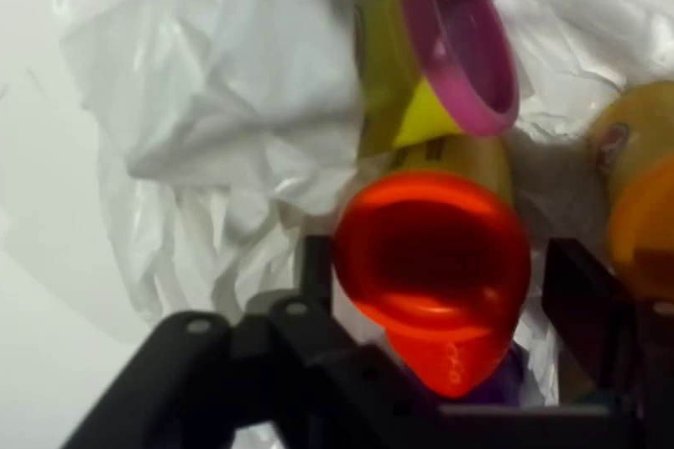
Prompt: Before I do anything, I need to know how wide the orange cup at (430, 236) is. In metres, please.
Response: Something like 0.046 m.

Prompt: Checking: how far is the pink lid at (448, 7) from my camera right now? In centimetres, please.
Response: Roughly 15.0 cm.

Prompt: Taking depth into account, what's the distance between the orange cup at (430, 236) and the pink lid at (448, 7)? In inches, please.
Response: Looks like 2.2 in.

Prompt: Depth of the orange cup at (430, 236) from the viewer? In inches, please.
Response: Estimated at 6.0 in.

